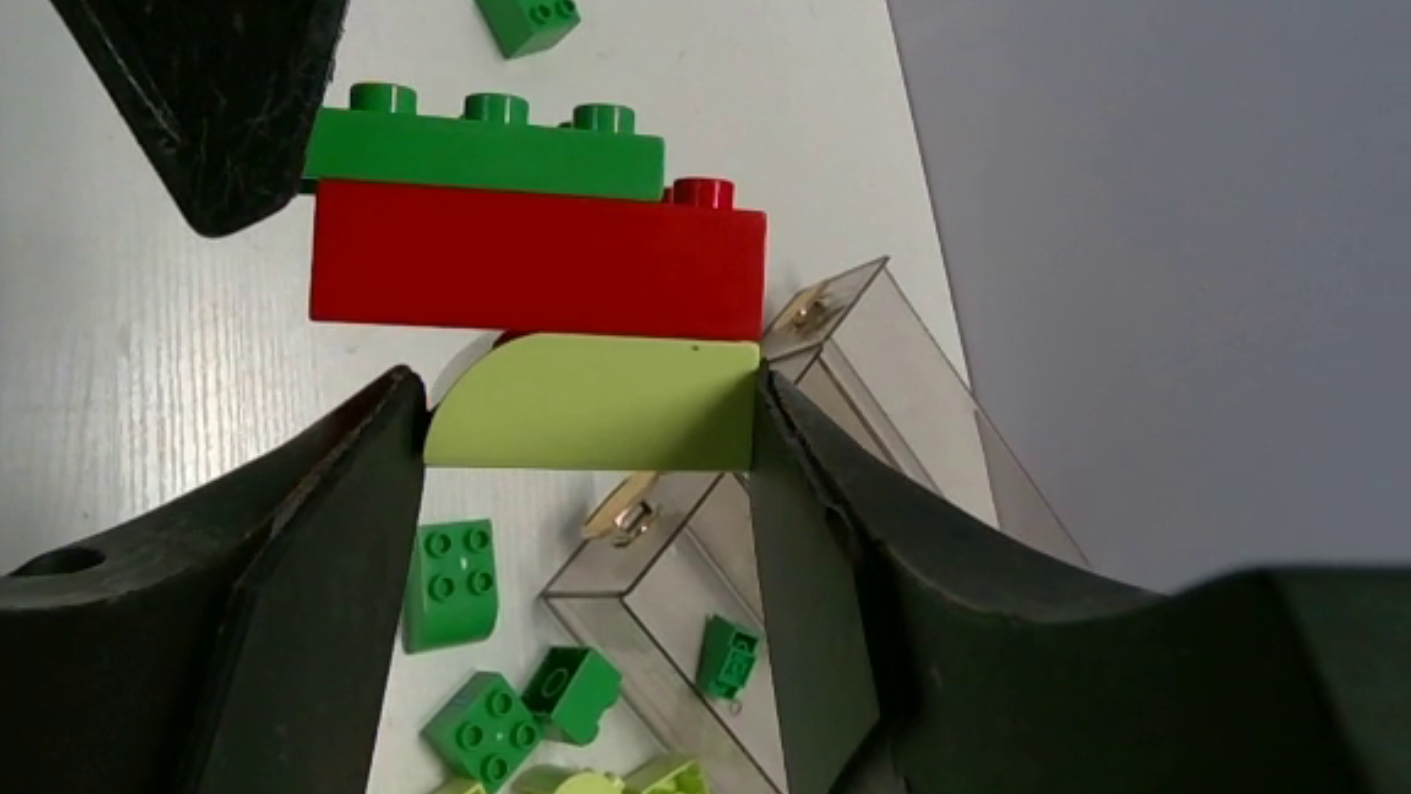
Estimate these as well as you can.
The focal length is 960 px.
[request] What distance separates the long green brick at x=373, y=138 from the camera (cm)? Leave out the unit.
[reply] 12.9
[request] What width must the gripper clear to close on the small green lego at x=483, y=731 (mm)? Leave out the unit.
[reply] 36
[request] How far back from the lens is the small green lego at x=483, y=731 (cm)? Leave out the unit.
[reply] 35.5
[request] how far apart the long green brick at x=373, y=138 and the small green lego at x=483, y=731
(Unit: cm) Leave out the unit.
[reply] 29.3
